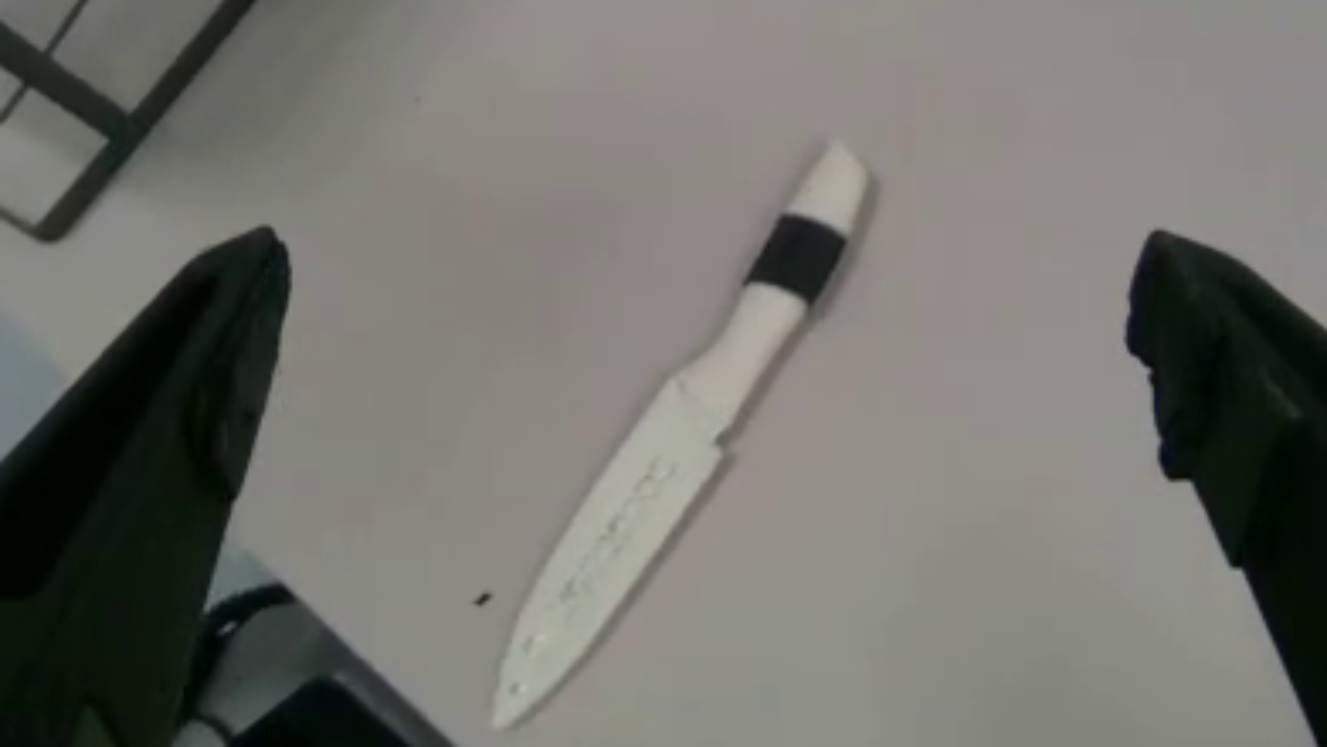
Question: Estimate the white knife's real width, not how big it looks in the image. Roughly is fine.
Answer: approximately 3cm

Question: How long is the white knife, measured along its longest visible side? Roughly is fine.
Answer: approximately 20cm

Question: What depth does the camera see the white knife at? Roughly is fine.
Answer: approximately 34cm

